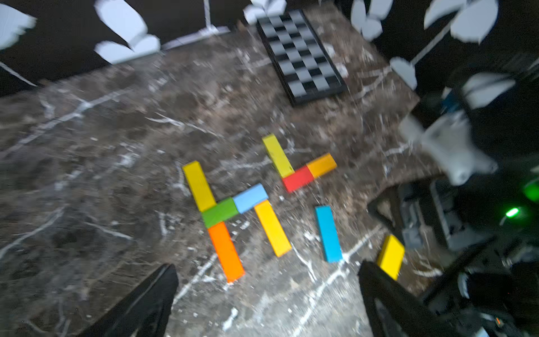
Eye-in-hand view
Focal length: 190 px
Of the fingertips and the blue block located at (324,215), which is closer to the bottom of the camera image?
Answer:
the fingertips
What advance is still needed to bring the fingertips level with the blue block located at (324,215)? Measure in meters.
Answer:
0.216 m
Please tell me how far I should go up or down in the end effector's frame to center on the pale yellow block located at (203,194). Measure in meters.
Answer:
0.117 m down
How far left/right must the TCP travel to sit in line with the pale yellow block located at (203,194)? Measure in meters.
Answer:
0.114 m to the left
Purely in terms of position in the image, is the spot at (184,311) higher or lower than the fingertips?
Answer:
lower
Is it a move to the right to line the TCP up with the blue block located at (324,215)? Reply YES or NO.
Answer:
YES
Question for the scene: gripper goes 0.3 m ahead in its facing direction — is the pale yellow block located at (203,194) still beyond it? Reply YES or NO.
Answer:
NO
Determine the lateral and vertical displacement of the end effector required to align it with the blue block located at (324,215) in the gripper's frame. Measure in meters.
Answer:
0.113 m to the right, then 0.156 m down
